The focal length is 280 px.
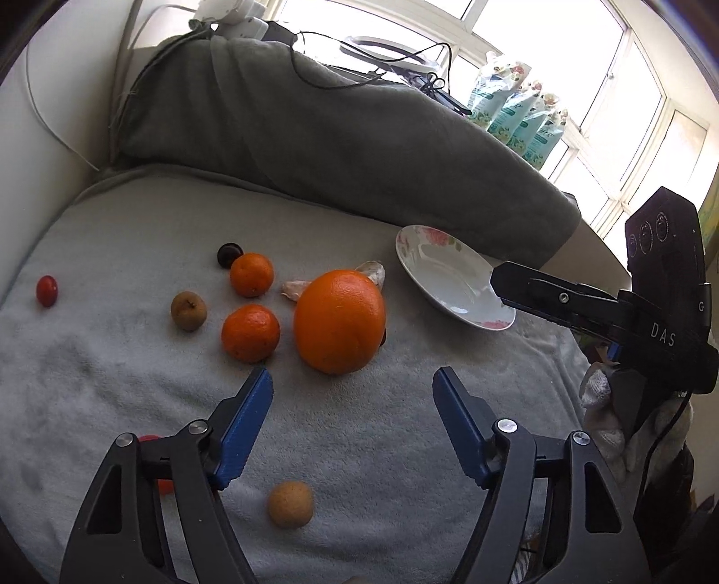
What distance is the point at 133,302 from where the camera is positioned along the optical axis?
0.542 ft

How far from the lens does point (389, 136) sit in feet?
0.960

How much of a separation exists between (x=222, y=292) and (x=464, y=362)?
235 mm

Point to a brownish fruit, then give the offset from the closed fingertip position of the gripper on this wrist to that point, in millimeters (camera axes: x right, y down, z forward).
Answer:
[189, 310], offset (-113, -27, 35)

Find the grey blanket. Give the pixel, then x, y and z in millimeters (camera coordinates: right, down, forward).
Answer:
(382, 449), at (19, 102, 166)

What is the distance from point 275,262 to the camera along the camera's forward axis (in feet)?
0.841

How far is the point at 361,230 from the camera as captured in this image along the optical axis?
357mm

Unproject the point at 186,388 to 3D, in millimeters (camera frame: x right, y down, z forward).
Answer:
(-105, 56, 144)

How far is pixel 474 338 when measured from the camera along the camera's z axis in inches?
11.46

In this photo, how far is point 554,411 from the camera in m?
0.250

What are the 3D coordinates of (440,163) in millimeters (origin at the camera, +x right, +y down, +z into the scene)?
(117, -184, 332)

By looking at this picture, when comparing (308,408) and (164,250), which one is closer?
(308,408)

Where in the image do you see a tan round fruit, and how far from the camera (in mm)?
(290,504), 108 mm

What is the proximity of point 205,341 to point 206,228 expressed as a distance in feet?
0.453

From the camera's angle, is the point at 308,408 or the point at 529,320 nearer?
the point at 308,408

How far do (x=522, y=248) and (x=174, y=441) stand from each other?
23.27 inches

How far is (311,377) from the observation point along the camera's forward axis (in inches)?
7.40

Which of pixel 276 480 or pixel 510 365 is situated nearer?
pixel 276 480

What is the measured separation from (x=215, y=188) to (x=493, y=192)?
41.0 cm

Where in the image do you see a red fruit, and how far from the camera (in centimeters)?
[166, 487], 9.5 centimeters

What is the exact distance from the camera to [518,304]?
11.7 cm
